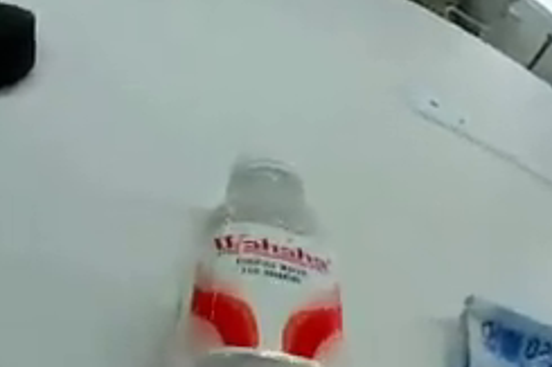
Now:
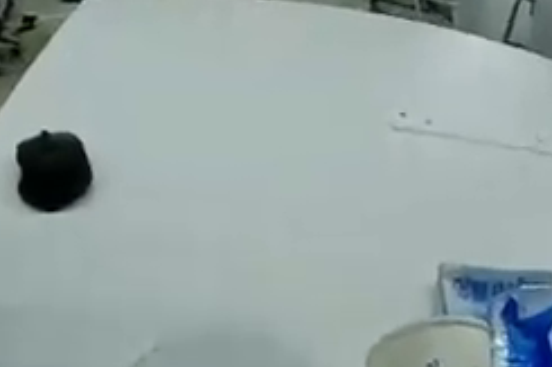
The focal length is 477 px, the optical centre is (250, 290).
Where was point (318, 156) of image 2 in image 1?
[330, 115]
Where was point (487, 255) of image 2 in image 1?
[517, 297]
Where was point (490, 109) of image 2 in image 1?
[520, 129]
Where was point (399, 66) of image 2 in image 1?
[432, 56]
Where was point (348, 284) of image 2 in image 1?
[341, 289]
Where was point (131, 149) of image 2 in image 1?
[98, 46]
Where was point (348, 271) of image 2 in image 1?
[344, 270]
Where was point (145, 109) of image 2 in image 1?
[131, 9]
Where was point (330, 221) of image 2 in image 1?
[331, 197]
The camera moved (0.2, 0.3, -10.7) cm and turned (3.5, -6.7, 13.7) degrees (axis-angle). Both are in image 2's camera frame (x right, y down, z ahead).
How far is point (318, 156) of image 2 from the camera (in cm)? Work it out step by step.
In image 1: (330, 115)
Lens distortion: too large to triangulate
Depth ≈ 44.4 cm
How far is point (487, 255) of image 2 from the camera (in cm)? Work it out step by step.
In image 1: (517, 297)
Lens distortion: too large to triangulate
Depth ≈ 37.2 cm
